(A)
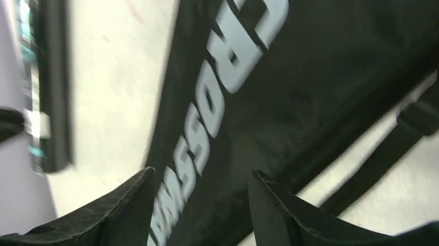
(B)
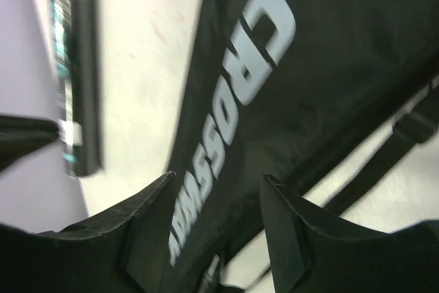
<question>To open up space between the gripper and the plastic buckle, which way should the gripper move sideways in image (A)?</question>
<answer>left</answer>
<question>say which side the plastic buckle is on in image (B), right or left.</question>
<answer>right</answer>
